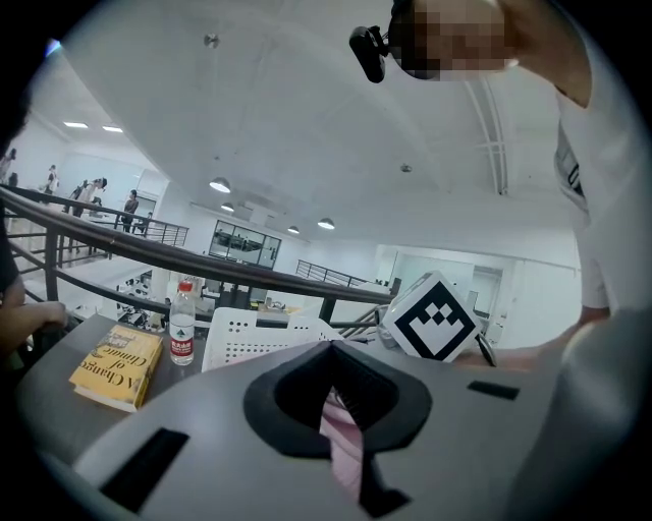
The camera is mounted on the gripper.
The estimated distance from the basket at [264, 336] to the point at [441, 181] is 3.81m.
Of the two, the point at [237, 192] and the basket at [264, 336], the one nearest the camera is the basket at [264, 336].
The point at [241, 148] has a depth from the camera of 2.75m.
The point at [316, 246] sits 6.35m from the camera.
From where the picture was taken, the point at [300, 138] is about 2.46m away.
Of the point at [325, 156] and the point at [381, 139], the one with the larger depth is the point at [325, 156].
